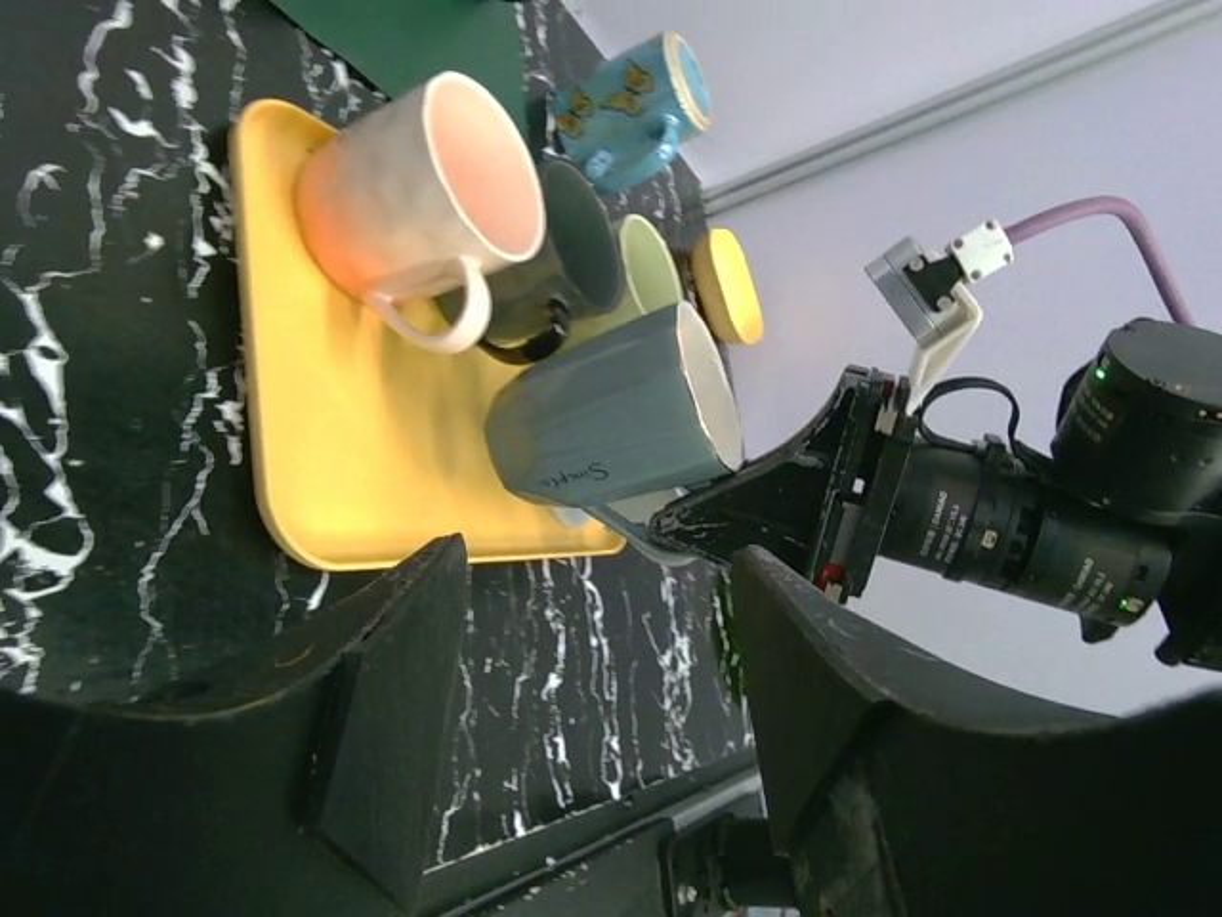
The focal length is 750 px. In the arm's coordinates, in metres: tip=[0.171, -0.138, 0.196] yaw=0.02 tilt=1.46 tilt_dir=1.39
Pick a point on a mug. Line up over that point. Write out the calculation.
Mug: at (422, 199)
Where the gripper would land: (92, 661)
Gap right in the image ≈ 0.034 m
Gap up in the image ≈ 0.192 m
Image right, in the arm's axes = (cos(yaw), sin(yaw)) = (cos(0.02), sin(0.02)) = (1.000, 0.020)
Image up, in the arm's axes = (-sin(yaw), cos(yaw)) = (-0.020, 1.000)
Move = gap right × image right + gap up × image up = 0.034 × (1.000, 0.020) + 0.192 × (-0.020, 1.000) = (0.030, 0.193) m
Goal = tip + move = (0.171, -0.138) + (0.030, 0.193) = (0.201, 0.055) m
Length of the move = √(0.030² + 0.193²) = 0.195 m
Lined up to begin with (within 0.02 m)? 0.195 ≥ 0.02, so no
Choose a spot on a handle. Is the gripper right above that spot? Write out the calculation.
Handle: at (422, 281)
Where the gripper would land: (92, 661)
Gap right in the image ≈ 0.067 m
Gap up in the image ≈ 0.186 m
Image right, in the arm's axes = (cos(yaw), sin(yaw)) = (cos(0.02), sin(0.02)) = (1.000, 0.020)
Image up, in the arm's axes = (-sin(yaw), cos(yaw)) = (-0.020, 1.000)
Move = gap right × image right + gap up × image up = 0.067 × (1.000, 0.020) + 0.186 × (-0.020, 1.000) = (0.063, 0.187) m
Goal = tip + move = (0.171, -0.138) + (0.063, 0.187) = (0.234, 0.049) m
Length of the move = √(0.063² + 0.187²) = 0.197 m
Lined up (within 0.02 m)? 0.197 ≥ 0.02, so no
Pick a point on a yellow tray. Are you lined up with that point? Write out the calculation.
Yellow tray: at (367, 421)
Where the gripper would land: (92, 661)
Gap right in the image ≈ 0.087 m
Gap up in the image ≈ 0.132 m
Image right, in the arm's axes = (cos(yaw), sin(yaw)) = (cos(0.02), sin(0.02)) = (1.000, 0.020)
Image up, in the arm's axes = (-sin(yaw), cos(yaw)) = (-0.020, 1.000)
Move = gap right × image right + gap up × image up = 0.087 × (1.000, 0.020) + 0.132 × (-0.020, 1.000) = (0.084, 0.134) m
Goal = tip + move = (0.171, -0.138) + (0.084, 0.134) = (0.255, -0.004) m
Length of the move = √(0.084² + 0.134²) = 0.158 m
Lined up (within 0.02 m)? 0.158 ≥ 0.02, so no
